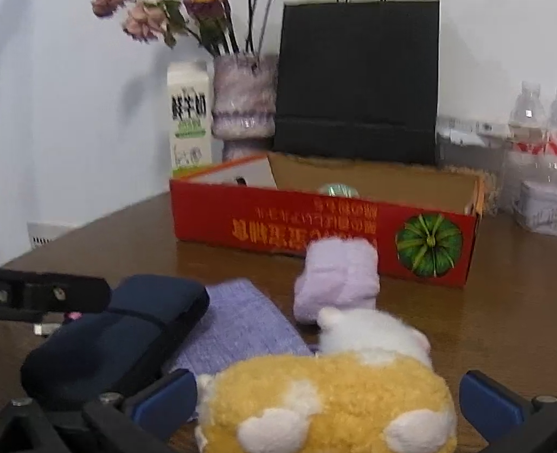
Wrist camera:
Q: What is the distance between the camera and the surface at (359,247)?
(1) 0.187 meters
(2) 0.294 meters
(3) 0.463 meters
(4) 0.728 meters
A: (2) 0.294 meters
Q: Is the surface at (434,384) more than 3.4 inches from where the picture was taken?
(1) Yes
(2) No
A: (1) Yes
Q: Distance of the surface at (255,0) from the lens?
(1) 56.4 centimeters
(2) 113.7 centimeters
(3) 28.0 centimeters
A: (1) 56.4 centimeters
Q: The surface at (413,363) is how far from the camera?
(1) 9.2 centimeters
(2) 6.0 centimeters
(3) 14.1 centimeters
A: (3) 14.1 centimeters
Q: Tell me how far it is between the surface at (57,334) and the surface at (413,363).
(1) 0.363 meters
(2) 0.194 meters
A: (2) 0.194 meters
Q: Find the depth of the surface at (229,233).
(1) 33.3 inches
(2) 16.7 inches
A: (2) 16.7 inches
